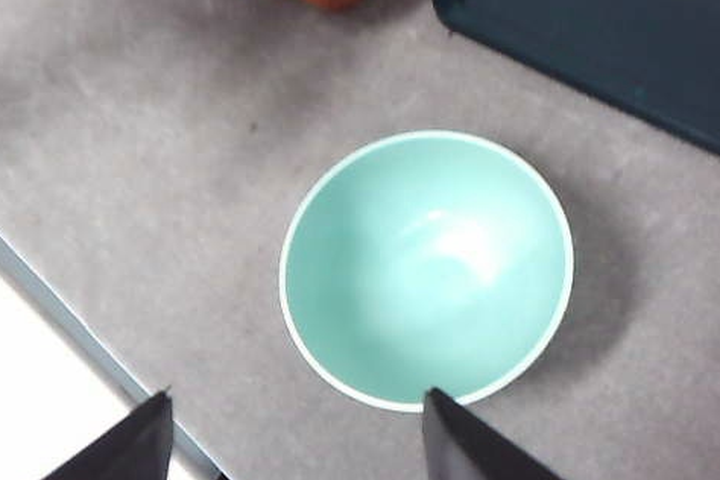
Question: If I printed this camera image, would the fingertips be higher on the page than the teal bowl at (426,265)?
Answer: no

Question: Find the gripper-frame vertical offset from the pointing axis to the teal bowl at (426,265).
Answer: 6 centimeters down

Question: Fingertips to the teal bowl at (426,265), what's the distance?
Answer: 22 centimeters

